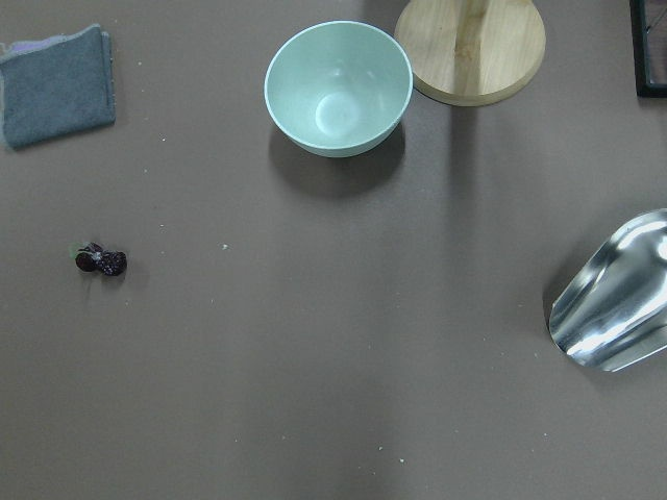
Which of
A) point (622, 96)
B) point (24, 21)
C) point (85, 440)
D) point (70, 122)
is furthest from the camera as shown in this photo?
point (24, 21)

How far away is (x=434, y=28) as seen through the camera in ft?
1.614

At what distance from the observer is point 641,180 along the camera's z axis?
0.439 metres

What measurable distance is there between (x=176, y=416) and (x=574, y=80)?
1.611 feet

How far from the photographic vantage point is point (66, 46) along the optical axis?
53.6 cm

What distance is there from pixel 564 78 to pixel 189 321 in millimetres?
432

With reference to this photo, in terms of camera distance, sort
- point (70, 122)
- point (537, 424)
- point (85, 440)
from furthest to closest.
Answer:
point (70, 122), point (85, 440), point (537, 424)

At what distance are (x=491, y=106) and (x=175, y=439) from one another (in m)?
0.427

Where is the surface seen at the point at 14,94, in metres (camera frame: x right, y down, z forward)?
(-0.351, -0.169, 0.526)

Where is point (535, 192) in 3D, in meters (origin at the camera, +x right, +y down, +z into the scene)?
(0.186, -0.052, 0.447)

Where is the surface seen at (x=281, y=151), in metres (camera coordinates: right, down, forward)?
(-0.053, -0.098, 0.484)

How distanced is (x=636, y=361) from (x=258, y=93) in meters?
0.431

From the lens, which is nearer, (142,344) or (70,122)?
(142,344)

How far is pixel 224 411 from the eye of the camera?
0.422 m

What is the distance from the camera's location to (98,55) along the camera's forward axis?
1.733 feet

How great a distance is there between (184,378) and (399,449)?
0.198 metres

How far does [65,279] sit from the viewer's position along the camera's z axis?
0.471 metres

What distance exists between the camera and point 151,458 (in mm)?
417

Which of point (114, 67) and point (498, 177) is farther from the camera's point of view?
point (114, 67)

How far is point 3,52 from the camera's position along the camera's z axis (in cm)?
55.5

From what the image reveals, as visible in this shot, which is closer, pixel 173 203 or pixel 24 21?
pixel 173 203

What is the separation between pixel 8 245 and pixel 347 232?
1.129 feet

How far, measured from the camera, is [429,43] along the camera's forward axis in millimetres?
488
